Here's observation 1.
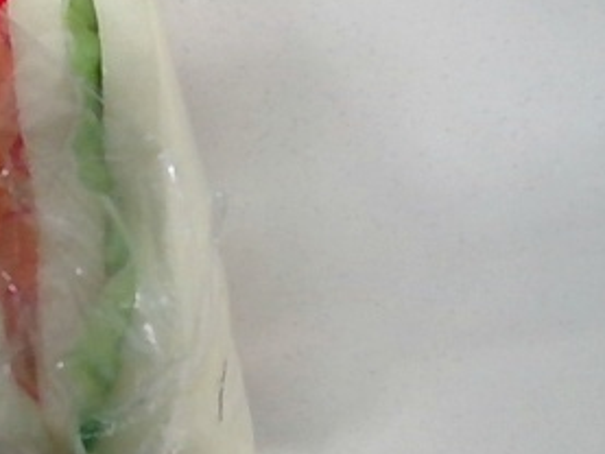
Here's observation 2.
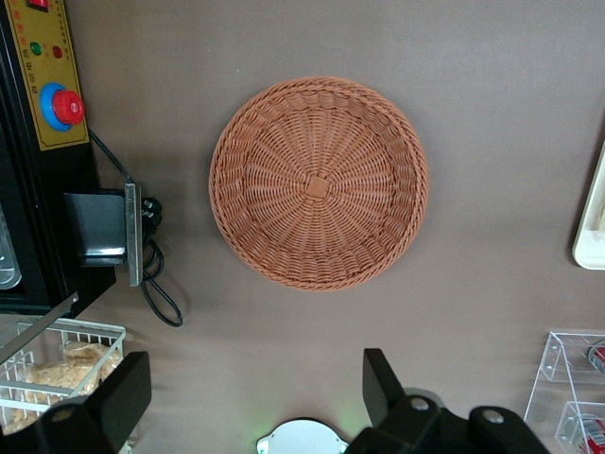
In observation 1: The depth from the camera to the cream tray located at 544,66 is 23 centimeters.
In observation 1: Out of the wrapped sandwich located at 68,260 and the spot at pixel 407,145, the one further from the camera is the spot at pixel 407,145.
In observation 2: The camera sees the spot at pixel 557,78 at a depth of 47 centimeters.
